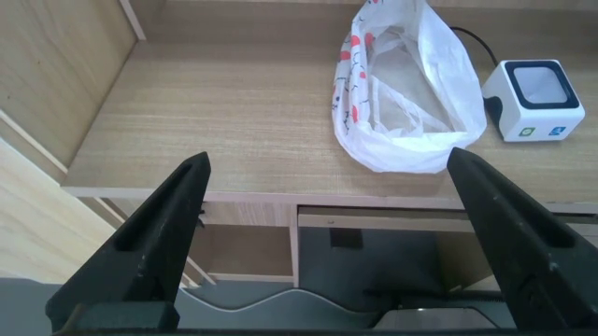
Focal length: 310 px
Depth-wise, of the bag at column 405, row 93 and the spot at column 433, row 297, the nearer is the bag at column 405, row 93.
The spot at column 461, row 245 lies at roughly 92cm from the camera.
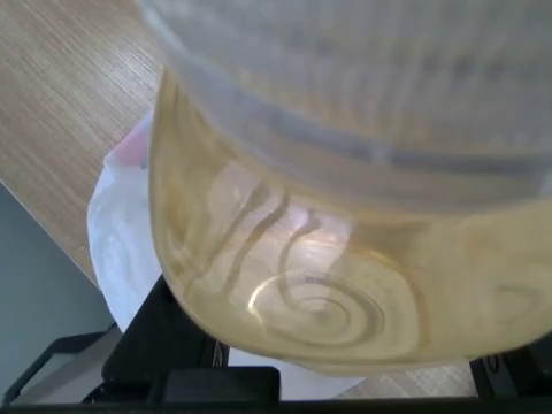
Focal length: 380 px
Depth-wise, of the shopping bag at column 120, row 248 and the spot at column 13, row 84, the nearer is the shopping bag at column 120, row 248.
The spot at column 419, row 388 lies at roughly 21cm from the camera.
